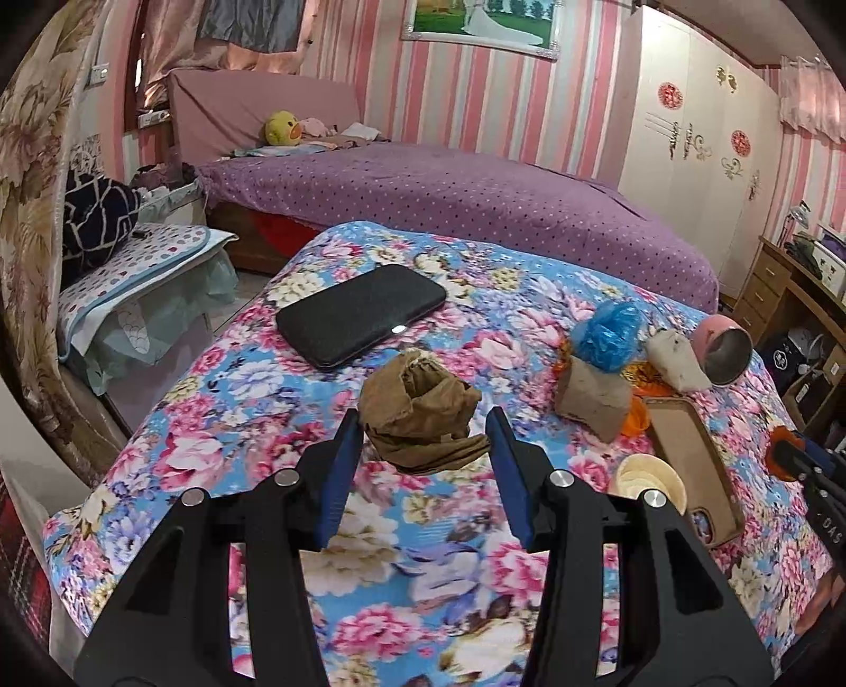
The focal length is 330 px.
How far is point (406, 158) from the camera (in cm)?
141.8
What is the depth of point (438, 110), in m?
2.327
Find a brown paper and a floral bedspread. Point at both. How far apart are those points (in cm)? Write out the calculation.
Brown paper: pixel (415, 409), depth ≈ 10.6 cm
Floral bedspread: pixel (424, 590), depth ≈ 11.9 cm
Gap in the image plane ≈ 9.4 cm
Depth gap = 11.9 - 10.6 = 1.3 cm
Distance = sqrt(gap in the image plane^2 + depth gap^2) = sqrt(9.4^2 + 1.3^2) = 9.5 cm
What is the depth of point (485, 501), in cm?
16.7
